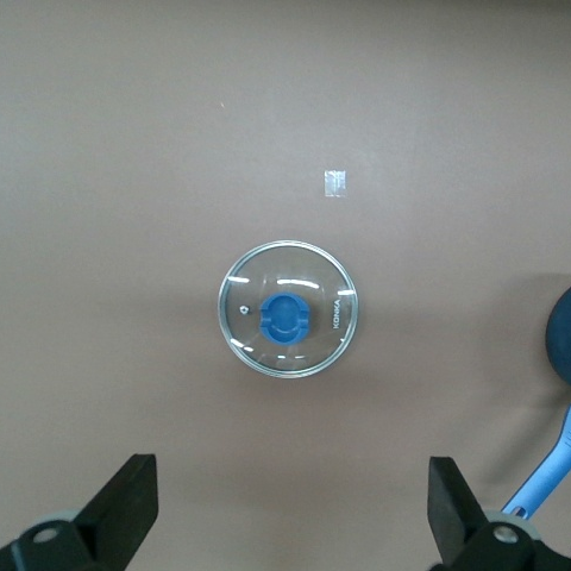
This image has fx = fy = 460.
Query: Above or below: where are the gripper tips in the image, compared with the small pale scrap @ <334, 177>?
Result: below
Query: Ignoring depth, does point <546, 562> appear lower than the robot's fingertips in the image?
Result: yes
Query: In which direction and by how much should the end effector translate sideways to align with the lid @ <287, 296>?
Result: 3.1cm left
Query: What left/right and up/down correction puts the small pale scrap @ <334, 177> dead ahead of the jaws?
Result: 2.3cm right, 16.2cm up
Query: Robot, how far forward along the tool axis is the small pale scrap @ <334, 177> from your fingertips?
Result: about 40.1cm
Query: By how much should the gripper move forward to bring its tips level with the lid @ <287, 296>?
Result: about 35.5cm
